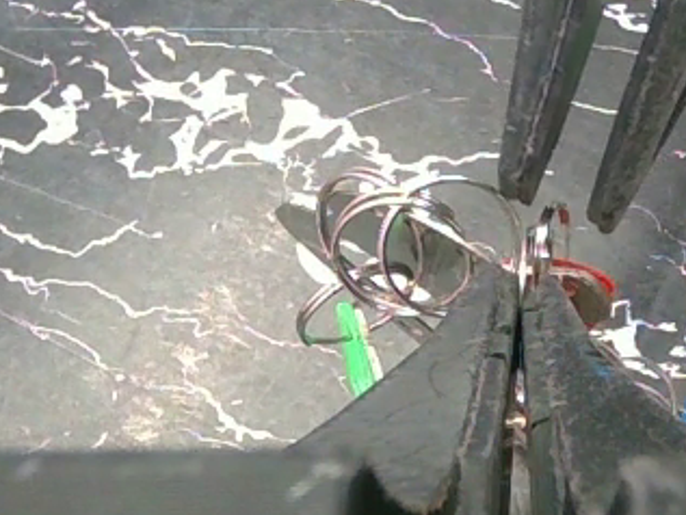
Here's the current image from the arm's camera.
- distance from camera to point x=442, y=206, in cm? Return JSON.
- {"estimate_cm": 29.7}
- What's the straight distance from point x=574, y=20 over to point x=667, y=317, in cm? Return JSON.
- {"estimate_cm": 16.9}
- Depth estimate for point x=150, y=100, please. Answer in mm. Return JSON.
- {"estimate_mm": 344}
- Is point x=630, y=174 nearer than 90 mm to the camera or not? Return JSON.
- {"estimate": false}
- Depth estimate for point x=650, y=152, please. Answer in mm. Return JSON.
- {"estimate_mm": 135}
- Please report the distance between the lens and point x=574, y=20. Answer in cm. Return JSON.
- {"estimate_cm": 13.3}
